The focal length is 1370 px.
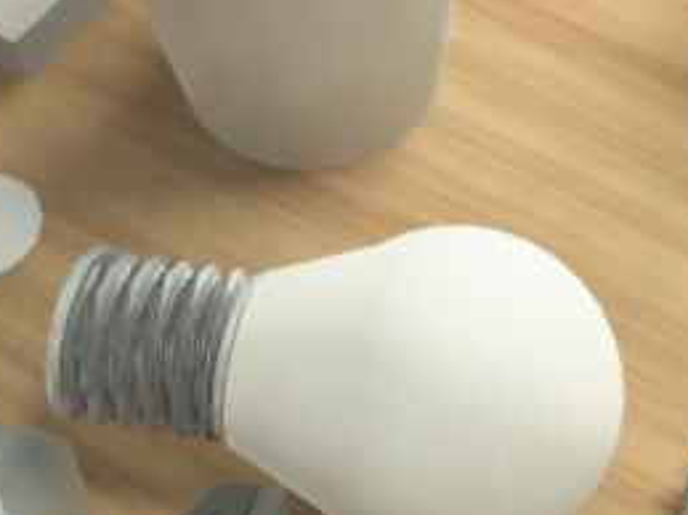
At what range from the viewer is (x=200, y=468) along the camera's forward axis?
0.227 m

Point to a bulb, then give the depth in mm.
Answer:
(365, 383), 182 mm

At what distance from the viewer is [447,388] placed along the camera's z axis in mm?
179

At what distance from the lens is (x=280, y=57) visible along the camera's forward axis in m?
0.218

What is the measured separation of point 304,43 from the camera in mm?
214

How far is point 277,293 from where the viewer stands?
0.197 meters
